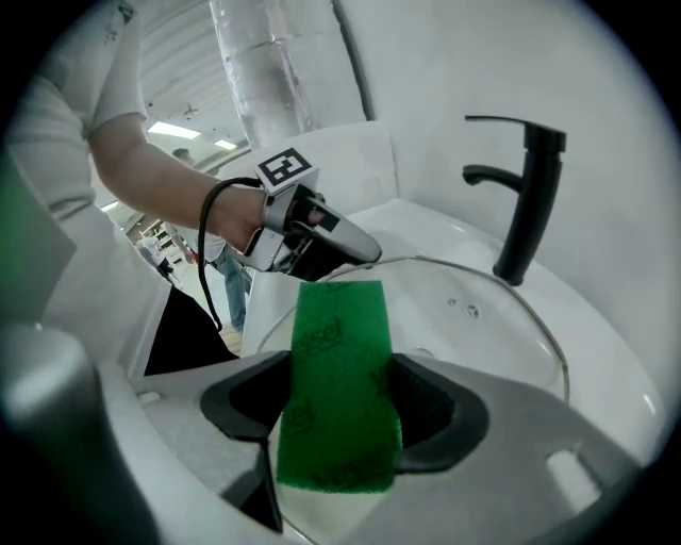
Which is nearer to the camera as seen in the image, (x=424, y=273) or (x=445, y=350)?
(x=445, y=350)

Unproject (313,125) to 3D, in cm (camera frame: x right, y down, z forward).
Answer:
(-8.4, -43.2, 37.5)

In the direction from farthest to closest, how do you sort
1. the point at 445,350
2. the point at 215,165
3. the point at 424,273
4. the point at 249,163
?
the point at 215,165, the point at 249,163, the point at 424,273, the point at 445,350

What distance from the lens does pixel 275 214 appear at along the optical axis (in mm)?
158

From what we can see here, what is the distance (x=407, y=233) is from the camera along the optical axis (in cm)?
30.7

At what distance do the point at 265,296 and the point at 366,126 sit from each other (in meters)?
0.499

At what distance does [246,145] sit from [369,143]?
584.9 centimetres

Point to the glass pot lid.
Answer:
(479, 319)

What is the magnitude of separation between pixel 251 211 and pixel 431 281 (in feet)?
0.837

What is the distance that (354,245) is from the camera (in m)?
0.178

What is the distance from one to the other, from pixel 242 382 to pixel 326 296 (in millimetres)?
78

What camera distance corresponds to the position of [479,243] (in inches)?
8.69

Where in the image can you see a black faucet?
(527, 202)

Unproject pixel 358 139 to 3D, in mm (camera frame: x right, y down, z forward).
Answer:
(45, -363, 372)

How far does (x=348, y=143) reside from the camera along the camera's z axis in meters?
0.371

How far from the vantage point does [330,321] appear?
0.112m

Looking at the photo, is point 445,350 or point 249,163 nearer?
point 445,350

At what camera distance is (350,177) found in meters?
0.419

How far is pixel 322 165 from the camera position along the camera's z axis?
38.8 cm
